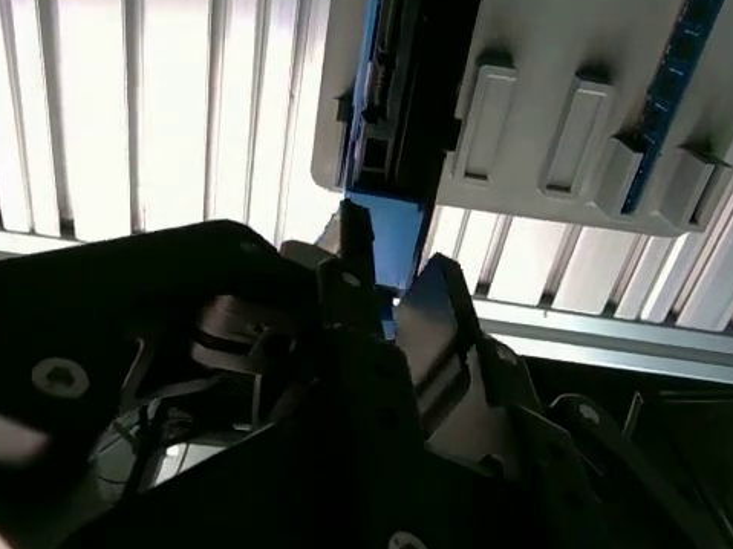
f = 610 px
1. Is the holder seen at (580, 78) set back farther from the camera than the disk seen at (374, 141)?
yes
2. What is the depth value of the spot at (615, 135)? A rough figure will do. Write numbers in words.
twelve inches
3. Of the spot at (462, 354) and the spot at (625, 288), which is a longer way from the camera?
the spot at (625, 288)
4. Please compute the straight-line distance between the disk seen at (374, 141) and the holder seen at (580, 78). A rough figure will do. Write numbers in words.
seven inches
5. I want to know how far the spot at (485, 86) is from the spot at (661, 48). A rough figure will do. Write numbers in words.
three inches
